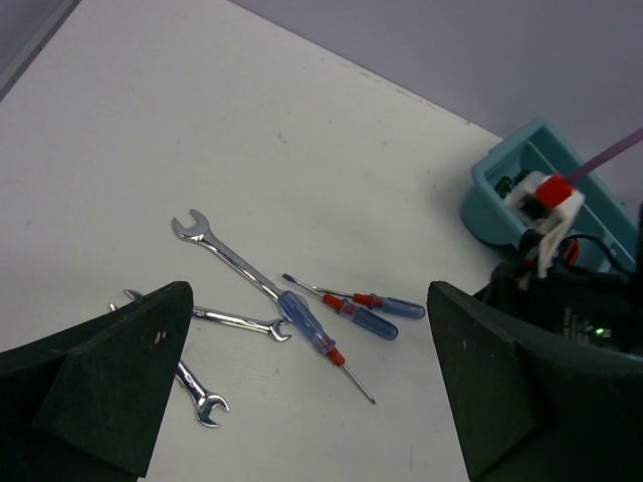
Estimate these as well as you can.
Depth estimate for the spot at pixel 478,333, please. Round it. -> 0.10 m
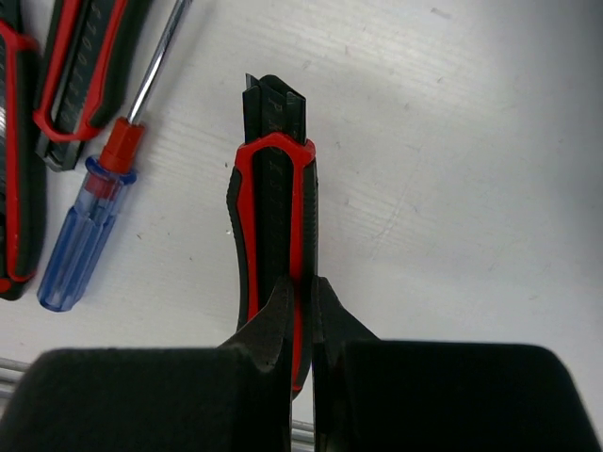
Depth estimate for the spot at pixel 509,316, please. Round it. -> 0.24 m
